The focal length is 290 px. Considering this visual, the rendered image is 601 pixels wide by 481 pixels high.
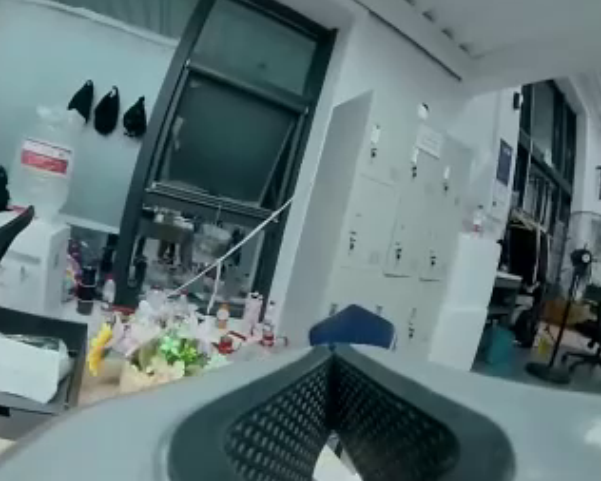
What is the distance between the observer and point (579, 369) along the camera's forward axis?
1964mm

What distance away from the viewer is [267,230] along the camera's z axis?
1.989 metres

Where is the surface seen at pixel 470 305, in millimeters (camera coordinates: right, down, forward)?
(1196, 491, 1837)

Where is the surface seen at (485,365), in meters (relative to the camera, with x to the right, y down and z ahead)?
(1.524, 1.110, 2.072)

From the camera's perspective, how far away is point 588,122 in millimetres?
4119

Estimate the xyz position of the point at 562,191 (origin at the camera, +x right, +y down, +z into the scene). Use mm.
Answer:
(5004, -827, 4166)

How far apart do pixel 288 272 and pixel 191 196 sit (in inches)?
30.05

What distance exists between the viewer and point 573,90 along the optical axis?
12.080 feet

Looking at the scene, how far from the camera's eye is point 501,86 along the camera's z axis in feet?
6.337

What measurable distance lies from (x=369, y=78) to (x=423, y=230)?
111.9 centimetres

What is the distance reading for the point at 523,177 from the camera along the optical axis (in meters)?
3.377

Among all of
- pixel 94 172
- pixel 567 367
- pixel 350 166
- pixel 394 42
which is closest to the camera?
pixel 350 166

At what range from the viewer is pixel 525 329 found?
2666 mm

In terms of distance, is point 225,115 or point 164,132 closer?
point 164,132

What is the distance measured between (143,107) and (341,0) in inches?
58.42

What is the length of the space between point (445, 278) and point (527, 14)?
2020 mm

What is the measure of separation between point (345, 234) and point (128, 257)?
1.256 m

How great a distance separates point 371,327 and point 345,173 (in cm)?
74.5

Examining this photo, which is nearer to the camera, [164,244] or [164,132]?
[164,132]

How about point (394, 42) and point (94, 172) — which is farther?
point (394, 42)

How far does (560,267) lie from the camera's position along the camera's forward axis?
9.966ft

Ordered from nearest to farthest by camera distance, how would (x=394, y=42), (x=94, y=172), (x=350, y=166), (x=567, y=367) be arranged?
(x=350, y=166)
(x=94, y=172)
(x=394, y=42)
(x=567, y=367)

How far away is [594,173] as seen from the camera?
4.453 meters
